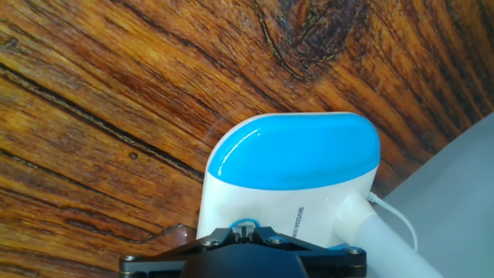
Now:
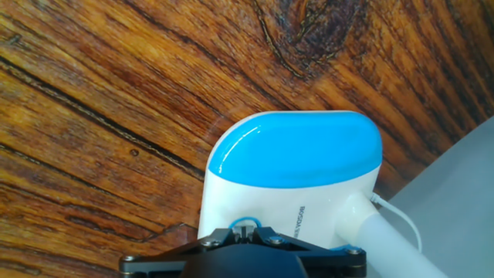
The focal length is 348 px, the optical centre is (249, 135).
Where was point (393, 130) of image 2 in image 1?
[390, 130]
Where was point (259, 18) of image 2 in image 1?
[260, 20]
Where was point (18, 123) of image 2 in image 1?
[16, 127]
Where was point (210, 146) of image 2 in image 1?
[209, 148]
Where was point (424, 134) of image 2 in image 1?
[420, 134]
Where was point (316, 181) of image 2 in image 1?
[314, 183]
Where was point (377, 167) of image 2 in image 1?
[375, 167]
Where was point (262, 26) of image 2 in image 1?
[262, 29]
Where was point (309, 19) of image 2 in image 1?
[310, 21]
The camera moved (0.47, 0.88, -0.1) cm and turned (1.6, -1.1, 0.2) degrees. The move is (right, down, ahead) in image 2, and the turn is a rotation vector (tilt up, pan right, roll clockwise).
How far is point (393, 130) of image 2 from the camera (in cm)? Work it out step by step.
Same point in image 1: (390, 130)
Lens distortion: small
Without the rotation = (390, 130) rotated by (-1.6, 1.1, -0.2) degrees = (398, 139)
Shift in y = 139 - 130 = 9 px, too small to triangulate
Depth by eye ≈ 32.8 cm
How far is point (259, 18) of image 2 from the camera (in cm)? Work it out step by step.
Same point in image 1: (260, 20)
Lens distortion: small
Without the rotation = (260, 20) rotated by (-1.6, 1.1, -0.2) degrees = (266, 31)
Shift in y = 31 - 18 = 13 px
Pixels from centre = 31 - 135 = -104 px
Depth = (focal length × move down - pixels from centre × move ahead) / shift = (348 × 0.88 - (-104) × (-0.1)) / 13 = (306.24 - 10.4) / 13 = 295.84 / 13 = 22.8 cm
